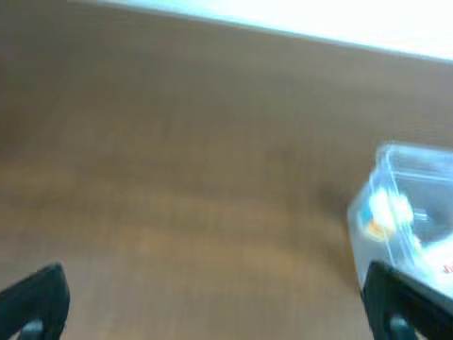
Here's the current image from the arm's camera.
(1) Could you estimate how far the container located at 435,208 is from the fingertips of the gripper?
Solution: 0.364 metres.
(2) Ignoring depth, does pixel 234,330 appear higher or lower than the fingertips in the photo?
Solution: Lower.
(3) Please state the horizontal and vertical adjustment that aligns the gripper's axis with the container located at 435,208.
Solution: Right by 0.253 metres, down by 0.123 metres.
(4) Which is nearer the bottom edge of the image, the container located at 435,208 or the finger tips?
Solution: The finger tips.
